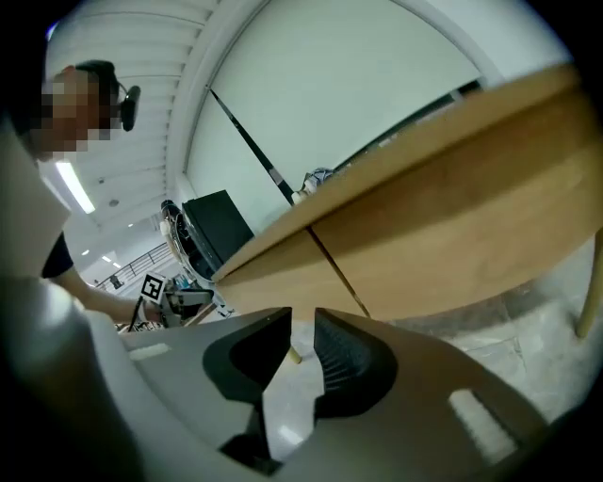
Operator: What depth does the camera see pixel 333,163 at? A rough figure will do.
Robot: 96 cm or so.
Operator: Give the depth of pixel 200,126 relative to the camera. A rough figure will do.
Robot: It's 140 cm away.
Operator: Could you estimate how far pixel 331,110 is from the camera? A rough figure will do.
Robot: About 75 cm.
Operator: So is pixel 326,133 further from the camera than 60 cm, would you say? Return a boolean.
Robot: true
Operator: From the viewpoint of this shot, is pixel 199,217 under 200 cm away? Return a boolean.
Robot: true
